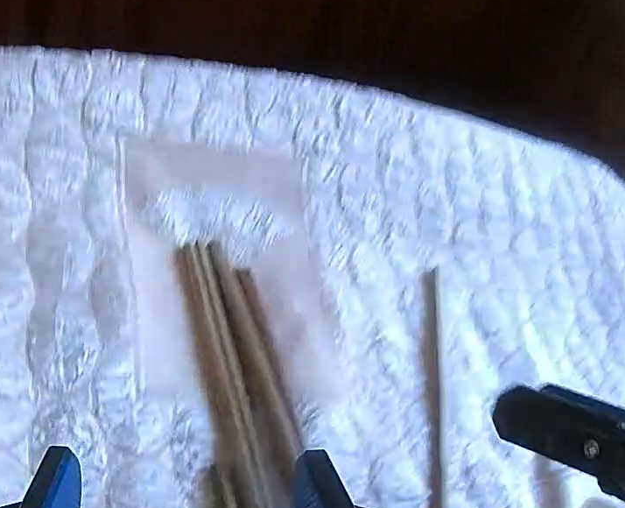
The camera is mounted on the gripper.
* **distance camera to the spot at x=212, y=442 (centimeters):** 20
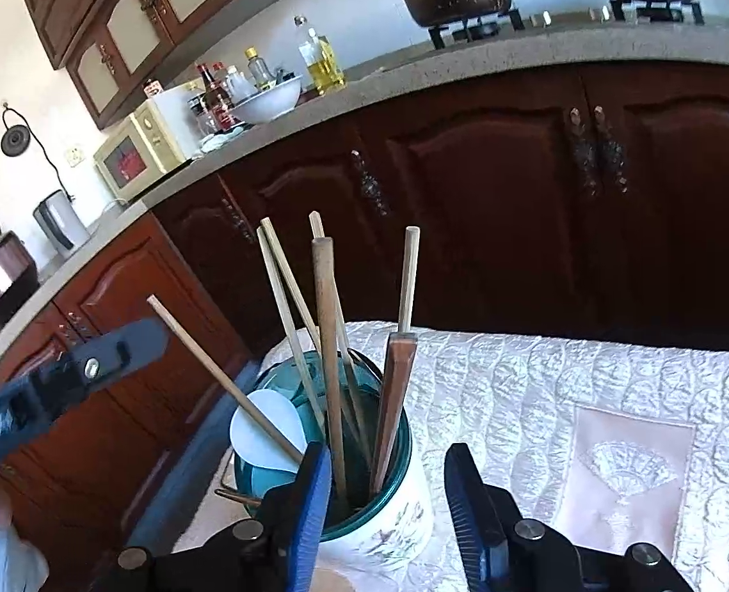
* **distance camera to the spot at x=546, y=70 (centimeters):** 47
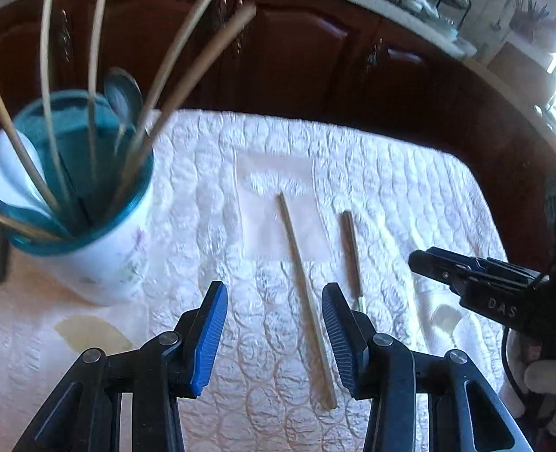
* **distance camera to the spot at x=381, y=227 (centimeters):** 34
